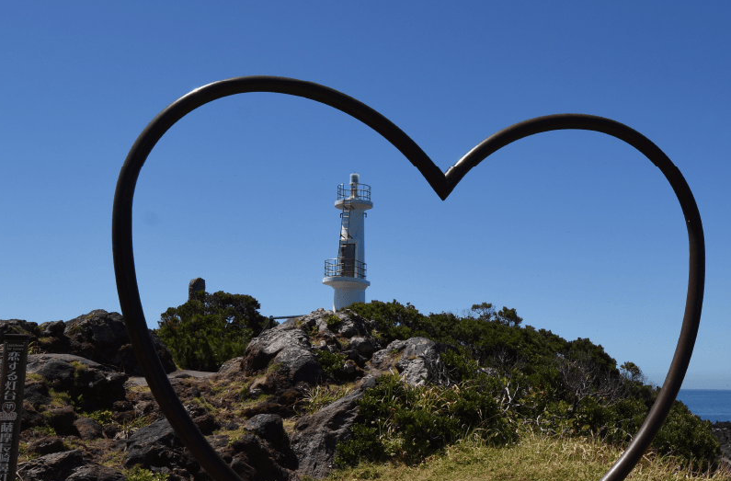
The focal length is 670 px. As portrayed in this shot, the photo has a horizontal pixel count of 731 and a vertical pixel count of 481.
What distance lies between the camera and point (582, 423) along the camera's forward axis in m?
13.3

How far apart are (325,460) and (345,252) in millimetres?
31020

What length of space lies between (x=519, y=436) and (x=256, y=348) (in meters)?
6.91

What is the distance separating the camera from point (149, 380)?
727 centimetres

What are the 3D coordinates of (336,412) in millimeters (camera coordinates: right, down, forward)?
(-537, 3272, 12629)

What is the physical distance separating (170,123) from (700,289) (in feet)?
23.5

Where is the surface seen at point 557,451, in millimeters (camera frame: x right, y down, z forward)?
(3277, 3596, 11187)

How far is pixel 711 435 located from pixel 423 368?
23.5ft

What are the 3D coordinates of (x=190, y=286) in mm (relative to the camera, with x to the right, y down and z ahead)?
(-8630, 2301, 33319)

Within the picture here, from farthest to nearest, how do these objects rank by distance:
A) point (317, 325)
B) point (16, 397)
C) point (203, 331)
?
point (203, 331)
point (317, 325)
point (16, 397)

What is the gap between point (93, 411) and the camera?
12.6 m

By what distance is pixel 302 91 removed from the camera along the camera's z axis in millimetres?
8076

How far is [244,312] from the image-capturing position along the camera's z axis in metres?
30.7

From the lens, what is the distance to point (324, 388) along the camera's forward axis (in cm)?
1454

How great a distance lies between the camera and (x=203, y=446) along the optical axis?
7.52 m

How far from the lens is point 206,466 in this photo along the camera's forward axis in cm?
752

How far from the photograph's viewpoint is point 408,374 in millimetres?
14183

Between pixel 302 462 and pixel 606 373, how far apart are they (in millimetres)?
12672

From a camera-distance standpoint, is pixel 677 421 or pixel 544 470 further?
pixel 677 421

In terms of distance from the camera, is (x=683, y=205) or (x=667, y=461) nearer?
(x=683, y=205)

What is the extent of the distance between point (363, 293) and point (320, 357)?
1048 inches

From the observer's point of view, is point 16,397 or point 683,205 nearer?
point 16,397

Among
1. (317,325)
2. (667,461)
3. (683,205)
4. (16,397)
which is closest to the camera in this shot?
(16,397)
